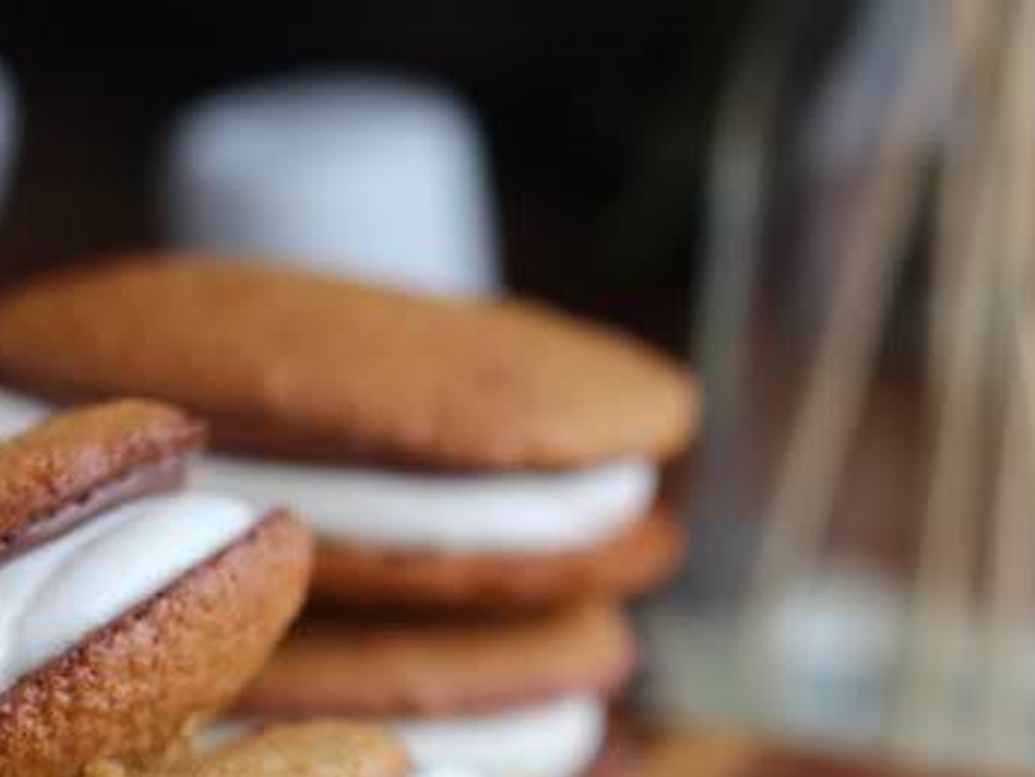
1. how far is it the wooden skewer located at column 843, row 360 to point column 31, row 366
0.158 metres
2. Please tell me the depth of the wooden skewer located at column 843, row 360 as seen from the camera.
0.602 metres
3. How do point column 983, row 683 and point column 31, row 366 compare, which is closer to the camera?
Point column 31, row 366
